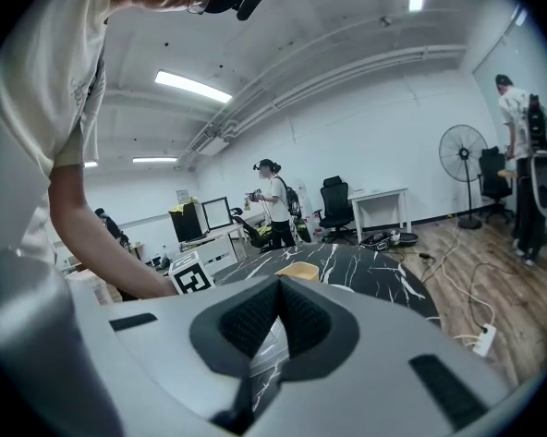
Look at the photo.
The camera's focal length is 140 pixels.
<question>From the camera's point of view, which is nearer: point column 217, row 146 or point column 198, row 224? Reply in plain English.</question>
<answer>Point column 198, row 224 is the nearer one.</answer>
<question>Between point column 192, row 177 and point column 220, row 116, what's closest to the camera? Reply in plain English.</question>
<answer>The nearer one is point column 220, row 116.</answer>
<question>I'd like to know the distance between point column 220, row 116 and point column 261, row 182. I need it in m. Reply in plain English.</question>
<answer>~1.9 m</answer>
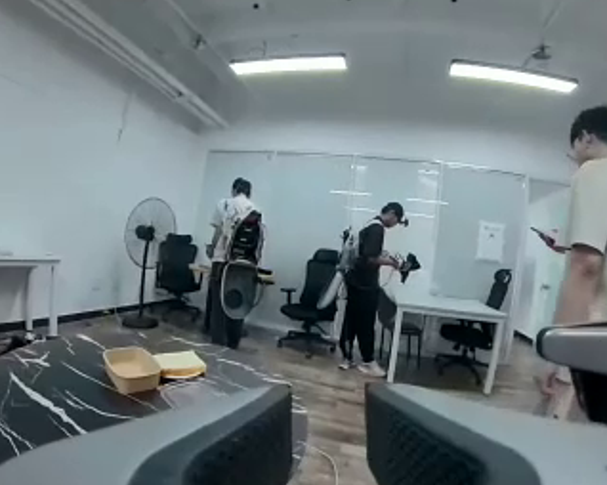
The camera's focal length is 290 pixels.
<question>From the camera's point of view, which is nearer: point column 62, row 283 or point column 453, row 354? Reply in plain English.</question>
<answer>Point column 62, row 283 is the nearer one.</answer>
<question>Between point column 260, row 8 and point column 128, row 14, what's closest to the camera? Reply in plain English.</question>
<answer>The nearer one is point column 128, row 14.</answer>
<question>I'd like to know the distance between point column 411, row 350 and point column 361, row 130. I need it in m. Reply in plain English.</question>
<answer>~2.7 m</answer>
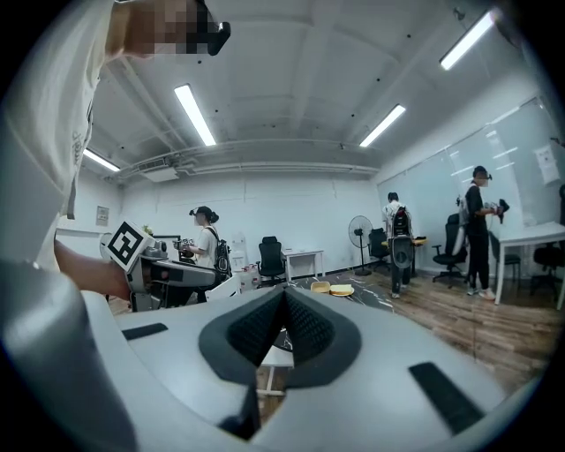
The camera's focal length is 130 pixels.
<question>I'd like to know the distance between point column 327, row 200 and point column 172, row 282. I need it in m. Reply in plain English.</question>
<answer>~3.5 m</answer>
